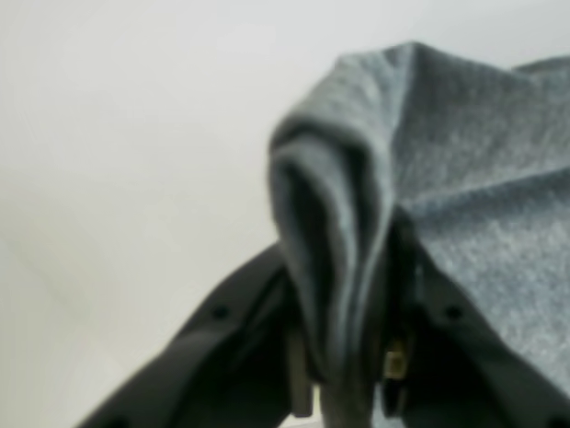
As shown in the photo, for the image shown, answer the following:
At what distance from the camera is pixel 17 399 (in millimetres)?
640

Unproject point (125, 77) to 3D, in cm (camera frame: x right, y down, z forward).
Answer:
(-16.1, -13.8, 55.5)

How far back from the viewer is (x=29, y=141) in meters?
0.60

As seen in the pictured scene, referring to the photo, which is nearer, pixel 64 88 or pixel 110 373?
pixel 64 88

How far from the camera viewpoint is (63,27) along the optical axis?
53.5 centimetres

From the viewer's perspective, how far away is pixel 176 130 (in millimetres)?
583

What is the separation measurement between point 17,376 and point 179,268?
0.771ft

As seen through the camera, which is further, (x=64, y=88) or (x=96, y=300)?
(x=96, y=300)

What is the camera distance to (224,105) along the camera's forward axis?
22.20 inches

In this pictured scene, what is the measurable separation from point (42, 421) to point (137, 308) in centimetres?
18.3

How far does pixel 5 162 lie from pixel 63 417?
343 mm

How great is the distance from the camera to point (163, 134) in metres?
0.59

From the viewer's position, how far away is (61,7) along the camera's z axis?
20.76 inches

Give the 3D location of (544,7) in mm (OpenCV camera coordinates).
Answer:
(256, -203, 485)

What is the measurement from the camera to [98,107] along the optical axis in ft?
1.88

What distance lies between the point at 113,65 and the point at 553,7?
444 mm

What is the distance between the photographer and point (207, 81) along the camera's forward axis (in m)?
0.55

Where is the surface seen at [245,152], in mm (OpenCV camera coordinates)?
(-42, -69, 593)

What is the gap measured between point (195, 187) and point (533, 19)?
1.344ft

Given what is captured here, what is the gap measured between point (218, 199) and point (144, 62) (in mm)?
170

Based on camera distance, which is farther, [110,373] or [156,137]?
[110,373]
